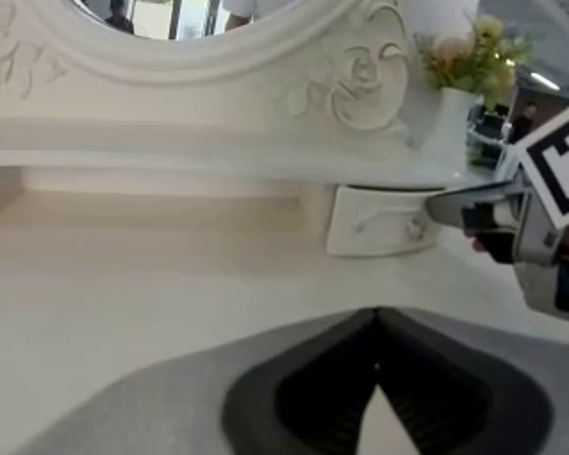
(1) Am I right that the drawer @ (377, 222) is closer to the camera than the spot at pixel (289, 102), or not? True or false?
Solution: True
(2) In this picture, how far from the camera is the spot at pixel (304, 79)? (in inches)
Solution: Around 12.5 inches
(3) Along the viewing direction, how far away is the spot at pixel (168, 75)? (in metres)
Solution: Around 0.293 metres
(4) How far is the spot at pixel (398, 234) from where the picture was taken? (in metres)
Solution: Around 0.301 metres
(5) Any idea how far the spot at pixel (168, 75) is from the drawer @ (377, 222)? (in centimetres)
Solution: Around 30.0 centimetres
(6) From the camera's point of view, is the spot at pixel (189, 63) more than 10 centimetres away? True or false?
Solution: True
